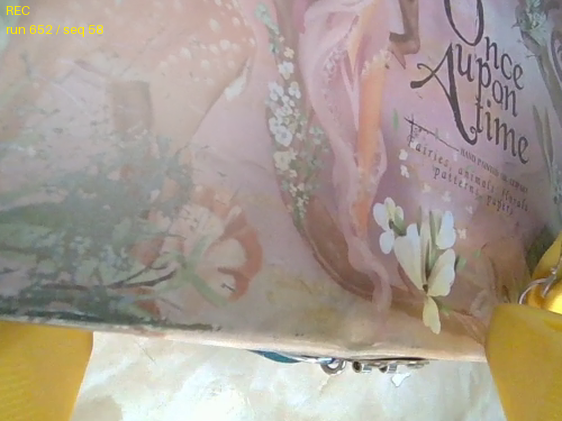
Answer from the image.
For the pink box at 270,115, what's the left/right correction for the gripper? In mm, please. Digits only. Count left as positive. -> +4
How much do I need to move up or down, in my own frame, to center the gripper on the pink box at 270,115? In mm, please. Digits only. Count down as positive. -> -44
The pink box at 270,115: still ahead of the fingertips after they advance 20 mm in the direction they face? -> No
